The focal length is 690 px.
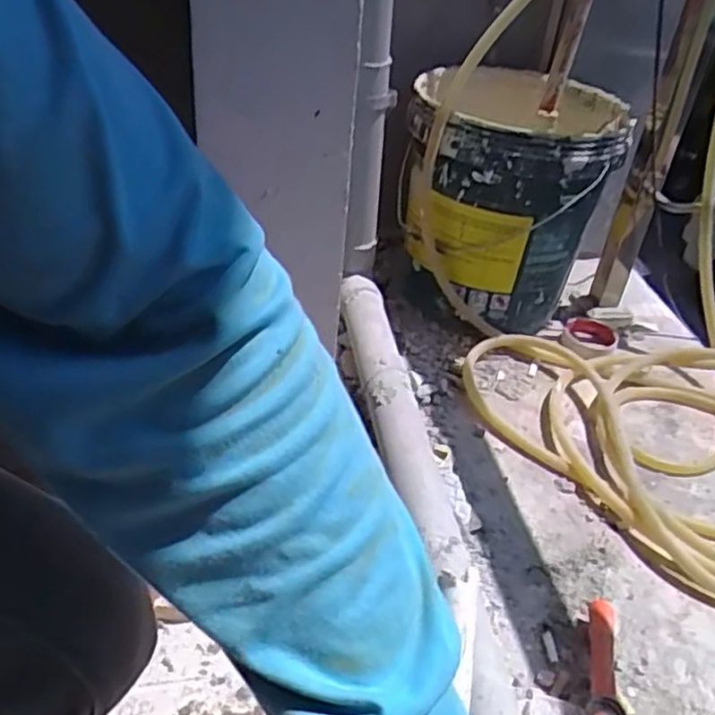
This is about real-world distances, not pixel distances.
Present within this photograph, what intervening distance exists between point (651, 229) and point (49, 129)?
1036 mm

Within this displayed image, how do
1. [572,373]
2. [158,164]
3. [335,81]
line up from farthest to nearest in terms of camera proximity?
[572,373]
[335,81]
[158,164]

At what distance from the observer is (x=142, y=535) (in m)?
0.266

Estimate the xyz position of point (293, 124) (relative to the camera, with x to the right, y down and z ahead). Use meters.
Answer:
(-0.058, -0.213, 0.633)

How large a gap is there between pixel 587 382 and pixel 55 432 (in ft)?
2.820

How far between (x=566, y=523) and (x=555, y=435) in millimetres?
147

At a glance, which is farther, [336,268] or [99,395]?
[336,268]

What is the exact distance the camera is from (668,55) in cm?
105.5

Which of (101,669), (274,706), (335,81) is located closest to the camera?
(274,706)

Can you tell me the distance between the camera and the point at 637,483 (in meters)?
0.836

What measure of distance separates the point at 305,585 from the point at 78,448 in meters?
0.098

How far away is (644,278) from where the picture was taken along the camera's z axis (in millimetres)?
1187

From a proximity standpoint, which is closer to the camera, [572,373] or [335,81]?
[335,81]

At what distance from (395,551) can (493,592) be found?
0.480 meters

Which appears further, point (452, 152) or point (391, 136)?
point (391, 136)

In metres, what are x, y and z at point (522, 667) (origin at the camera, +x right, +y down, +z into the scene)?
(0.155, 0.291, 0.652)

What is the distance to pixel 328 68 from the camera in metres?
0.590

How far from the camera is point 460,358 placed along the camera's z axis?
1.009 meters

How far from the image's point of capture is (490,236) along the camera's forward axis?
3.117 feet

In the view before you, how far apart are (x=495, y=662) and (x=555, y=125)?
31.00 inches

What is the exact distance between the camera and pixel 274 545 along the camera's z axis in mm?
259

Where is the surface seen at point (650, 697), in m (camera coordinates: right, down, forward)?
(0.271, 0.315, 0.643)

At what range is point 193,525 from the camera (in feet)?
0.866
